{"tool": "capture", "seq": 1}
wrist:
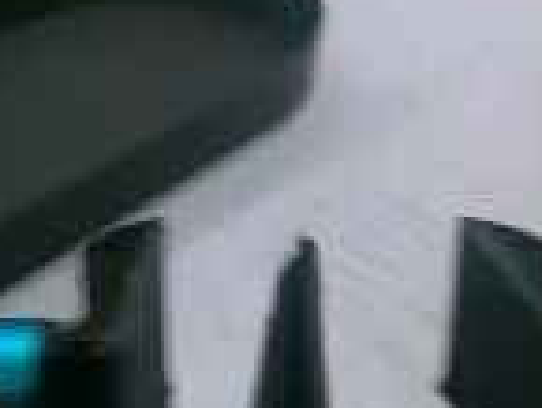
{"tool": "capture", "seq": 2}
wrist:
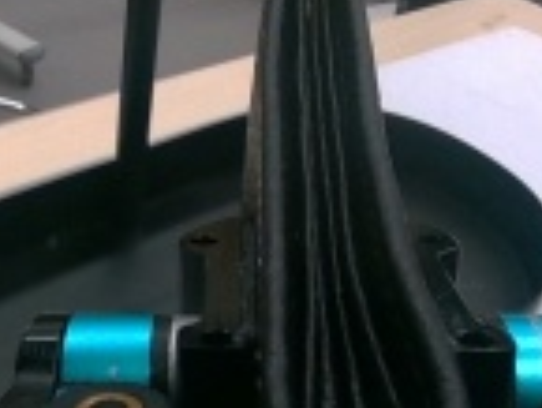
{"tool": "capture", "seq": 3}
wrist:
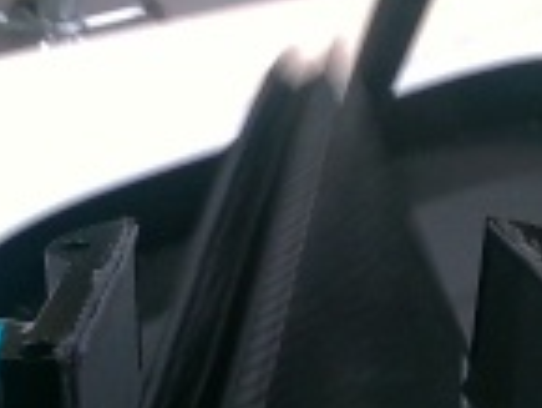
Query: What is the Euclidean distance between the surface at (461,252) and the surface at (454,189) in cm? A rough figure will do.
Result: 3 cm
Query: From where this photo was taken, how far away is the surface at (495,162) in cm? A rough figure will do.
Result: 28 cm
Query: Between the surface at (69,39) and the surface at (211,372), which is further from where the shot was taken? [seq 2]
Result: the surface at (69,39)
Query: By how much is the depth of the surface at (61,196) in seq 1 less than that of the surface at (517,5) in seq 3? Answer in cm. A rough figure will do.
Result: 13 cm
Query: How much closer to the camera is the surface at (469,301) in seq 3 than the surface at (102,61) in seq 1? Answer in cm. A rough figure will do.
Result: 14 cm
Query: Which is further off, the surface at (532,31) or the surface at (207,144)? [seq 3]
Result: the surface at (532,31)
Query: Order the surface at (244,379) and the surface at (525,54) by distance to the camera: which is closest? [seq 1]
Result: the surface at (244,379)
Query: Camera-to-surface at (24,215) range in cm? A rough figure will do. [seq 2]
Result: 30 cm
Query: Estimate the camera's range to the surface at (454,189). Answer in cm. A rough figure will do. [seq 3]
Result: 26 cm
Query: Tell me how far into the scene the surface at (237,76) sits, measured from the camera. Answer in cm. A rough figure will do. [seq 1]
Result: 37 cm
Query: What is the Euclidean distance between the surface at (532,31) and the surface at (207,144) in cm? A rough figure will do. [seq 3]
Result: 17 cm
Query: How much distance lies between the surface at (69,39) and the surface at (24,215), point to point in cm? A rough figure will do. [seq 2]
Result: 171 cm
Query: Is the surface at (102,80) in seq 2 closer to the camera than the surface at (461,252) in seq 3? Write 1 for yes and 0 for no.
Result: 0
